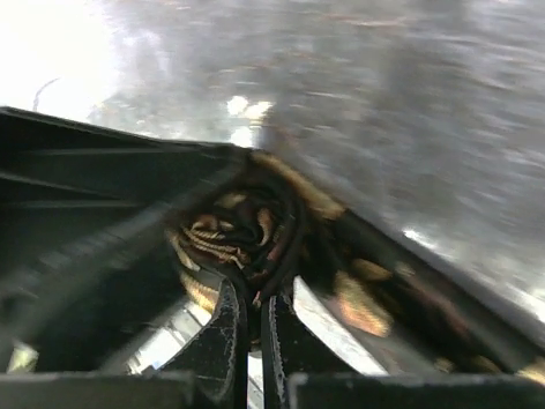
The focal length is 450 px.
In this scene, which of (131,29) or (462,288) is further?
(131,29)

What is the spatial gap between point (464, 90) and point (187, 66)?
0.348 feet

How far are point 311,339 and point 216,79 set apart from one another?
98 mm

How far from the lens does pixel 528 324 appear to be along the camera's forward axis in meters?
0.108

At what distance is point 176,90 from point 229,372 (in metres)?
0.134

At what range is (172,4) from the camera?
15.2 cm

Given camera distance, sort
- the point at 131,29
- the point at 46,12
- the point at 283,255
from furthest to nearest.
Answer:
the point at 46,12, the point at 131,29, the point at 283,255

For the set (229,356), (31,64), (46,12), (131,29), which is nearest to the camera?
(229,356)

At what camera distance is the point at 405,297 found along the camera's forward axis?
0.131 m

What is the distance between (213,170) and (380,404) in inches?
4.64

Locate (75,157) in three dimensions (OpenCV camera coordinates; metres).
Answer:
(-0.062, -0.015, 0.142)

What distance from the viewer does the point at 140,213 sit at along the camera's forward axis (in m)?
0.135

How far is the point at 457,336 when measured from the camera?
121 mm

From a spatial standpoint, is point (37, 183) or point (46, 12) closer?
point (37, 183)

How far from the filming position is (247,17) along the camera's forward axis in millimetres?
128

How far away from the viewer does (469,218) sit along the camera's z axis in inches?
4.16

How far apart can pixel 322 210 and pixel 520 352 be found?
2.63 inches

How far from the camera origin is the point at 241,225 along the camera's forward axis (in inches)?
5.72

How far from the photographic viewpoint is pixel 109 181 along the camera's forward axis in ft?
0.454

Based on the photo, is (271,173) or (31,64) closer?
(271,173)

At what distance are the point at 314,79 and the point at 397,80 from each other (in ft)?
0.086

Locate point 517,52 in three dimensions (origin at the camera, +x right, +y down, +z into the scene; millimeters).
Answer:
(42, -26, 79)

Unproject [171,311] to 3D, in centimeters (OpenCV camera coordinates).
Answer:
(-3.7, 3.9, 16.4)
